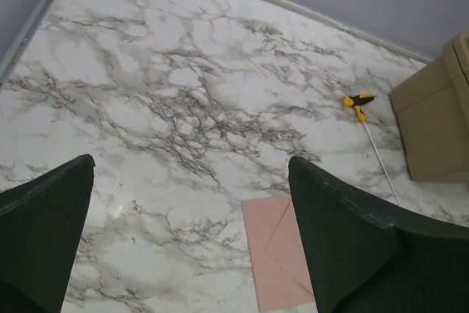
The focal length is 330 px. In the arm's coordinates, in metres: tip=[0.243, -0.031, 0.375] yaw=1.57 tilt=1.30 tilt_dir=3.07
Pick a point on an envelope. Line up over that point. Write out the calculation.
Envelope: pixel (283, 286)
Spot straight below the gripper: (139, 233)
Gap right in the image ≈ 0.223 m
Gap up in the image ≈ -0.074 m
Image right, in the arm's axes = (cos(yaw), sin(yaw)) = (cos(1.57), sin(1.57)) = (0.001, 1.000)
Image up, in the arm's axes = (-sin(yaw), cos(yaw)) = (-1.000, 0.001)
Move = gap right × image right + gap up × image up = 0.223 × (0.001, 1.000) + (-0.074) × (-1.000, 0.001) = (0.074, 0.223) m
Target = tip + move = (0.243, -0.031) + (0.074, 0.223) = (0.317, 0.192) m
Length of the move = √(0.074² + 0.223²) = 0.235 m
Already lined up (within 0.02 m)? 0.235 ≥ 0.02, so no
